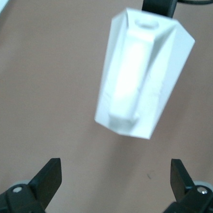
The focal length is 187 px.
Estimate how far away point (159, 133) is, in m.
0.61
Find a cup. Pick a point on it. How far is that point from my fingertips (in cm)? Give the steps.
Where the fingertips would meet: at (115, 170), depth ≈ 16.4 cm
Cup: at (140, 73), depth ≈ 19.9 cm
Forward = object depth - fingertip depth = 19.9 - 16.4 = 3.5 cm
Right of the fingertips ≈ 2.4 cm
Down from the fingertips ≈ -9.0 cm
Straight-line distance = √(forward² + right² + down²) = √(3.5² + 2.4² + (-9.0)²) = 10.0 cm
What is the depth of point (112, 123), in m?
0.21
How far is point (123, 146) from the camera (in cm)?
60.1
